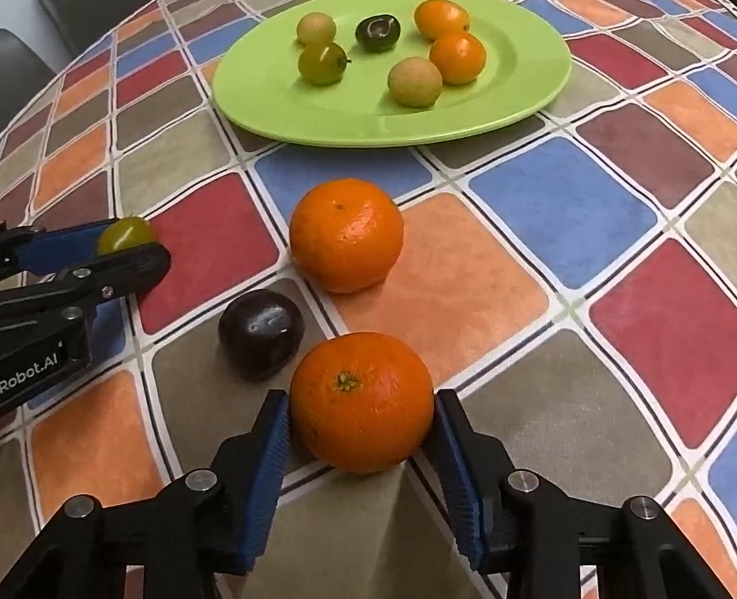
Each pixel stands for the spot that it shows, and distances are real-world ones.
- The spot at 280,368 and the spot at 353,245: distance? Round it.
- 5 cm.
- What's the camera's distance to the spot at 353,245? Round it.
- 13 cm.
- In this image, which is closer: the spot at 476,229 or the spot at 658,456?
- The spot at 658,456.
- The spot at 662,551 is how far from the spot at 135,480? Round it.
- 16 cm.
